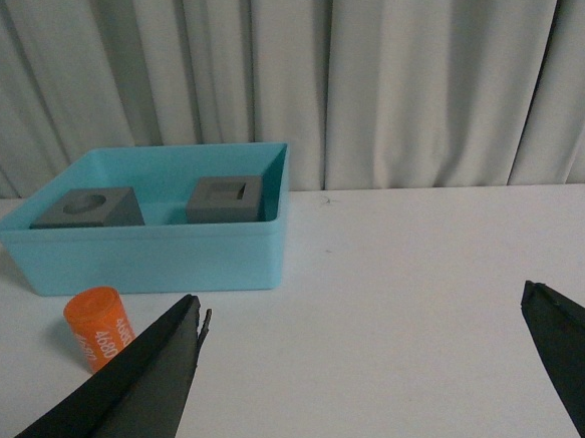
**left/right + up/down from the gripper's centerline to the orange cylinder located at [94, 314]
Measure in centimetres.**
left: 20.0, down: 18.5

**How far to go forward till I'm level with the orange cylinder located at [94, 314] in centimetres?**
17.8

